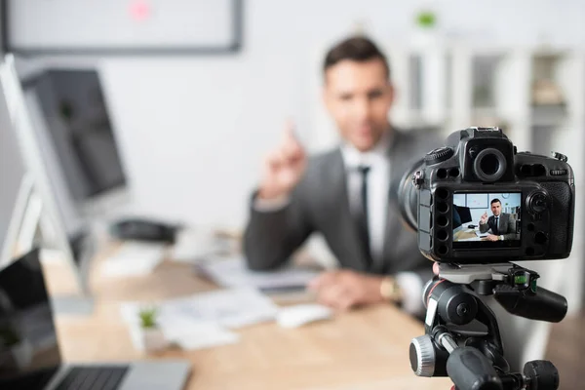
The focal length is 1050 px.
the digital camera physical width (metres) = 0.16
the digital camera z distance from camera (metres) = 0.93
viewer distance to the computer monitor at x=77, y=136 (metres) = 2.24
